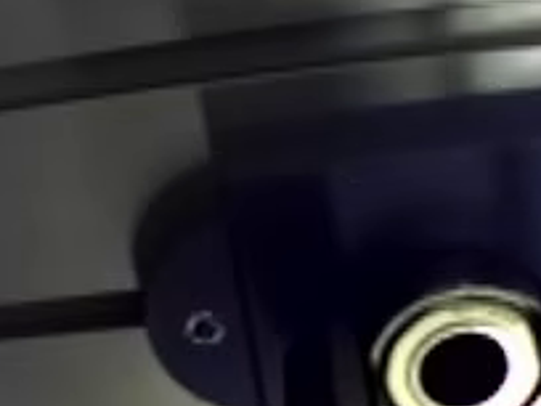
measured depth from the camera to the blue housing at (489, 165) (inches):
6.7
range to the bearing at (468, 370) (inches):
7.0
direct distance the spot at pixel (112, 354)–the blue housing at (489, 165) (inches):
3.6
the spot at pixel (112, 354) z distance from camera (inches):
8.3
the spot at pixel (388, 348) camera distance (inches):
6.9
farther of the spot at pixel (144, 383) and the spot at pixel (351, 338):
spot at pixel (144, 383)
